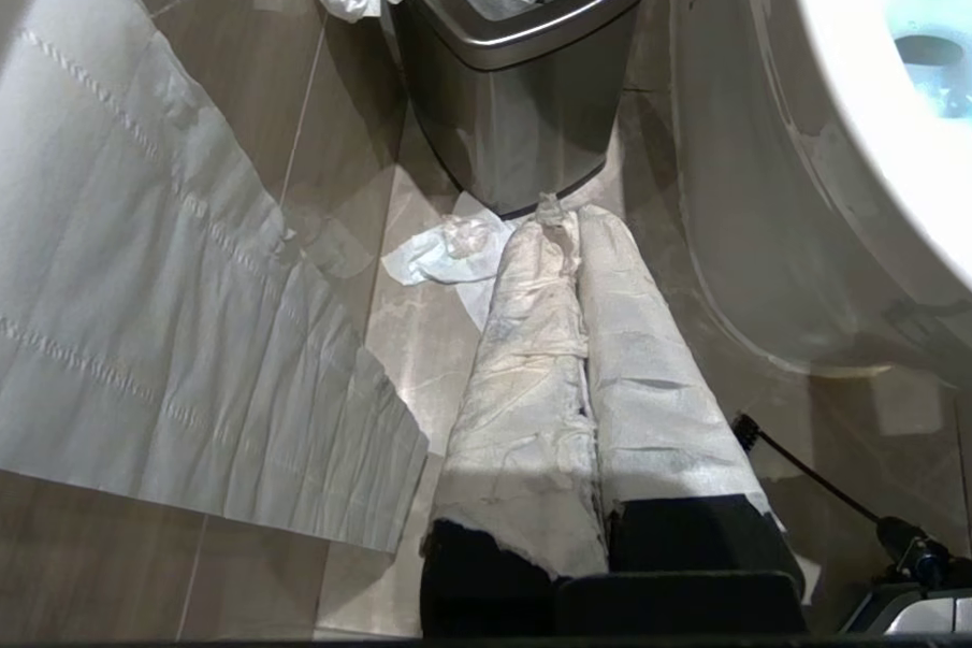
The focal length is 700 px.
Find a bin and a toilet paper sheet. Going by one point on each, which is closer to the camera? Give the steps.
Bin: at (512, 63), depth ≈ 54.7 cm
Toilet paper sheet: at (83, 332), depth ≈ 15.2 cm
Comparison: 15.2 < 54.7
Answer: toilet paper sheet
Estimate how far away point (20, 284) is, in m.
0.135
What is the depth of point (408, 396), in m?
0.741
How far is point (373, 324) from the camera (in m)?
0.771
